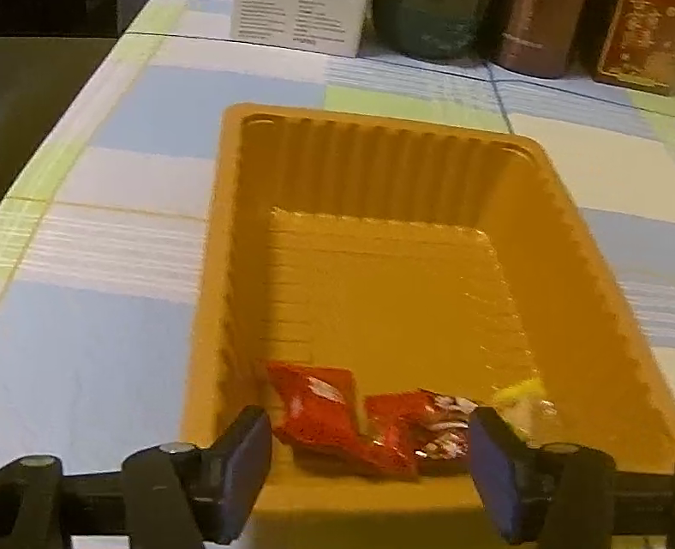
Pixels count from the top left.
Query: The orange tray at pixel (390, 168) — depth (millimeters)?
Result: around 417 millimeters
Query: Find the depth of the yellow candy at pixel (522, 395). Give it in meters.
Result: around 0.318 meters
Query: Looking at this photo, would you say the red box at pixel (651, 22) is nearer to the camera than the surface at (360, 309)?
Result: no
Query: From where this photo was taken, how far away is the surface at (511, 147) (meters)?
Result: around 0.417 meters
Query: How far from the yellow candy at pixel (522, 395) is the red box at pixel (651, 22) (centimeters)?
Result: around 52.5 centimeters
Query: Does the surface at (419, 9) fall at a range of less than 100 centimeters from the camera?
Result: yes
